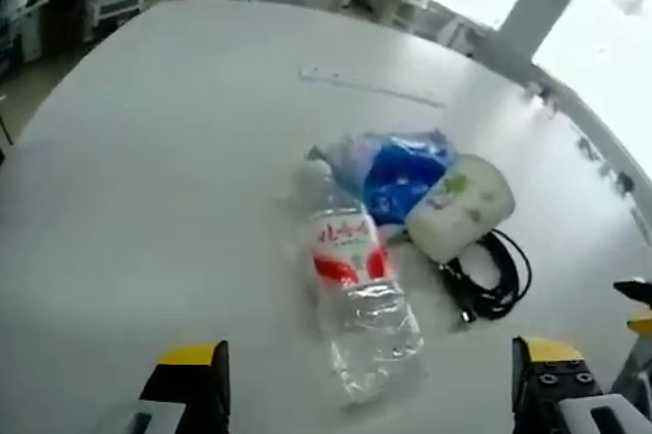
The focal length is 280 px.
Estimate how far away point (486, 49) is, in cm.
249.2
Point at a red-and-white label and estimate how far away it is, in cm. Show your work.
Pixel: (349, 254)
Endpoints: (312, 259), (378, 240)
Apparent span = sqrt((378 - 312)^2 + (259 - 240)^2) = 69 px
Actual span ≈ 4.1 cm
Distance from the camera = focal length * actual span / apparent span = 280 * 4.1 / 69 = 16.6 cm
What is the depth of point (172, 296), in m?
0.156
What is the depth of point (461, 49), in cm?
246.6
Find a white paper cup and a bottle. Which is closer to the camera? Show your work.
White paper cup: at (473, 199), depth ≈ 21.3 cm
Bottle: at (366, 318), depth ≈ 15.1 cm
Comparison: 15.1 < 21.3
Closer to the camera: bottle
